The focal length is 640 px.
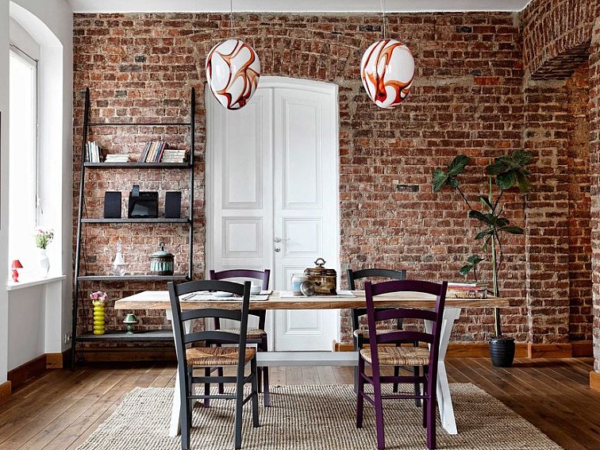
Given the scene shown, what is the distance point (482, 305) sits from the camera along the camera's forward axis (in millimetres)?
3817

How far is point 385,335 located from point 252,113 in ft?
11.3

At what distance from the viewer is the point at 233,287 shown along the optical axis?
347cm

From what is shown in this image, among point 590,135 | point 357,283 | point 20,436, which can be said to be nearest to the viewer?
point 20,436

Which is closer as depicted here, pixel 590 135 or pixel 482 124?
pixel 590 135

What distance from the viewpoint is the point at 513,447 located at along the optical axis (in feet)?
11.6

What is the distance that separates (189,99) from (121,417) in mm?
3180

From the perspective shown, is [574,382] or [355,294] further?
[574,382]

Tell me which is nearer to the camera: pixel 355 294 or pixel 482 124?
pixel 355 294

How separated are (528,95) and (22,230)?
4.84m

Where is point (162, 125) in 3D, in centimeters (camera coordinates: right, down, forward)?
(-132, -95, 612)

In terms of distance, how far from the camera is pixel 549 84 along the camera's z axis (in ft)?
20.2

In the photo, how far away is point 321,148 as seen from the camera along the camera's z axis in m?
6.39

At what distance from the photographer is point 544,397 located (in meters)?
4.71

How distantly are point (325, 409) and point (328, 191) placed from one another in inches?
102

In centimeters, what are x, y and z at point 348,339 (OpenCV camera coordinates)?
(46, 108, 609)

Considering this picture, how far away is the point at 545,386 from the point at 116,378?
345cm

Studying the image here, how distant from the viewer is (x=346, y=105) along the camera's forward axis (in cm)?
615

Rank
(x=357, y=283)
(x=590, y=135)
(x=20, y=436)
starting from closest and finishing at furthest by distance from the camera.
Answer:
(x=20, y=436) → (x=590, y=135) → (x=357, y=283)

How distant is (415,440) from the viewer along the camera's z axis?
12.1 ft

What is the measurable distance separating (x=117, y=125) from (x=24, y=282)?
71.5 inches

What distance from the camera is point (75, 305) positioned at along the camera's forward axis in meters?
5.77

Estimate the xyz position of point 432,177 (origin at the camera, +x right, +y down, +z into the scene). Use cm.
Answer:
(127, -46, 615)
